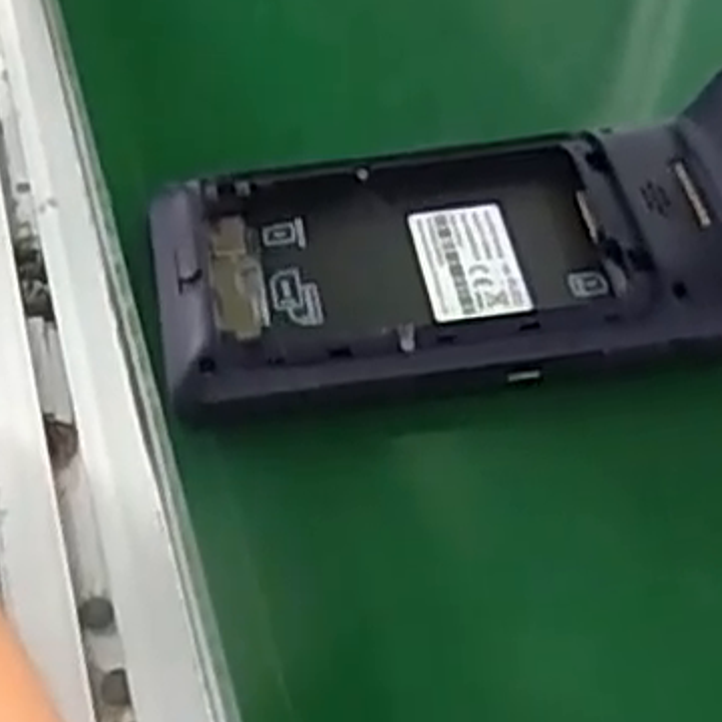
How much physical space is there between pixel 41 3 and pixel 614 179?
0.202 meters

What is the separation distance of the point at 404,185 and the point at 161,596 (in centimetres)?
13.7

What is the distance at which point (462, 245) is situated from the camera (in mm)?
370

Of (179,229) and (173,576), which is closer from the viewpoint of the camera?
(173,576)

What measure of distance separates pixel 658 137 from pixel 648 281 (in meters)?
0.048

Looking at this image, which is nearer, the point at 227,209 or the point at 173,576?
the point at 173,576

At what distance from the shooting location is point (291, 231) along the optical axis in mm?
373

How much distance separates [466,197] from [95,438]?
121 millimetres

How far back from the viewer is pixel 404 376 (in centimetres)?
34.5

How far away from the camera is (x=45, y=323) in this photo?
372 millimetres

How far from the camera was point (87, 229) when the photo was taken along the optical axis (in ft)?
1.268

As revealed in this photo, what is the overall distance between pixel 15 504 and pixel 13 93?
0.163 metres

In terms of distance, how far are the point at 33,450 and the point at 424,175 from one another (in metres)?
0.133

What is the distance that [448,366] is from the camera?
1.129 ft

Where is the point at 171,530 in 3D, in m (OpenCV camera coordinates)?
(-0.045, 0.040, 0.327)

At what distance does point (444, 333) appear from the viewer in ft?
1.134

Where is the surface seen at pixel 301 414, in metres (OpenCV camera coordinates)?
(-0.015, 0.013, 0.352)

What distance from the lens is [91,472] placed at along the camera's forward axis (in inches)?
13.36

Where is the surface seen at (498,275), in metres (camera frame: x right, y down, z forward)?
(0.036, -0.023, 0.362)

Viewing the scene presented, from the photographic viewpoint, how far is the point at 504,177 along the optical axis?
15.17 inches
